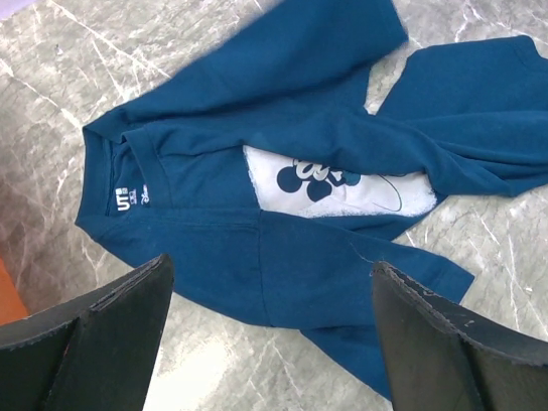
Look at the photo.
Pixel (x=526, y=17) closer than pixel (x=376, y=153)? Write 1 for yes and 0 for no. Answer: 0
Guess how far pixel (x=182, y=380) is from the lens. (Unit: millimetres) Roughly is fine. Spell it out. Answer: three hundred twenty-six millimetres
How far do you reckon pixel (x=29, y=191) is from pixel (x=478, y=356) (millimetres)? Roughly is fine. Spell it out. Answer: four hundred thirty-eight millimetres
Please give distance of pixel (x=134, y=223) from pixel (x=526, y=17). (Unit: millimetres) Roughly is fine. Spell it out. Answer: five hundred twenty-seven millimetres
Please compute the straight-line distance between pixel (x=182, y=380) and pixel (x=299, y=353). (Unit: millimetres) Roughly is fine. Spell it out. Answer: one hundred one millimetres
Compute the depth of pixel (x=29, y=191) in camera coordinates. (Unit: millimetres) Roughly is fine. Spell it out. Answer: four hundred millimetres
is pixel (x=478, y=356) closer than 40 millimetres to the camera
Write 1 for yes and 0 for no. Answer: 0
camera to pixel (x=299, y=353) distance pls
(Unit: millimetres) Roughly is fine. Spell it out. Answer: three hundred thirty-three millimetres
